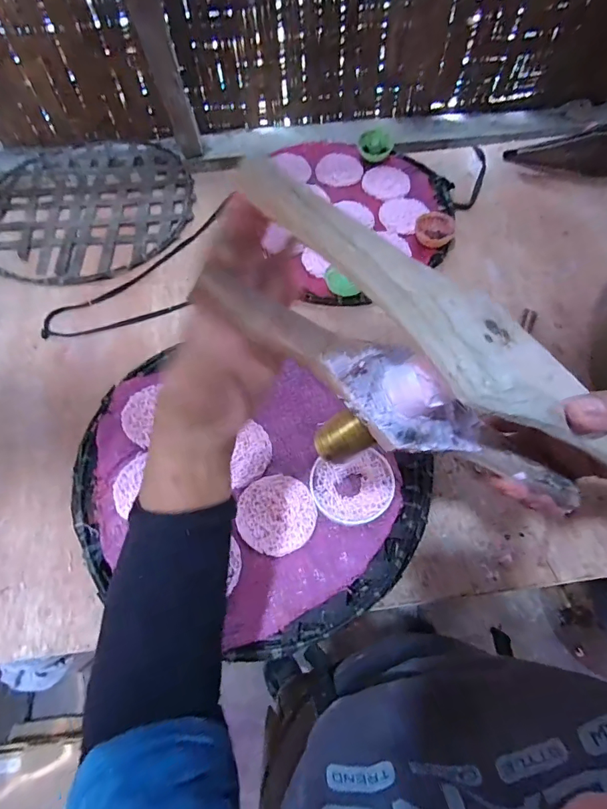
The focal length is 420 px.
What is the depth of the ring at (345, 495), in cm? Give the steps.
Endpoints: (309, 487), (396, 487)
Physical size ≈ 9.3 cm
Size in pixels = 396 - 309 = 87 px
Distance = focal length × physical size / size in pixels = 420 × 9.3 / 87 = 44.9 cm
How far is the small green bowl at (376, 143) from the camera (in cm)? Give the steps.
Endpoints: (376, 128), (376, 163)
Physical size ≈ 6.3 cm
Size in pixels = 163 - 128 = 35 px
Distance = focal length × physical size / size in pixels = 420 × 6.3 / 35 = 75.6 cm
